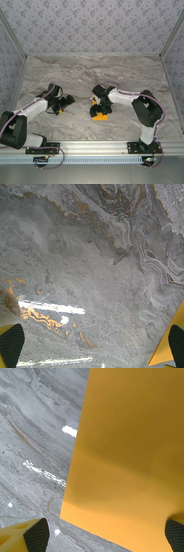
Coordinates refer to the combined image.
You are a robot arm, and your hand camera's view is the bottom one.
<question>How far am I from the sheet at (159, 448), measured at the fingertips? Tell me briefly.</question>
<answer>About 2.1 inches from the sheet at (159, 448).</answer>
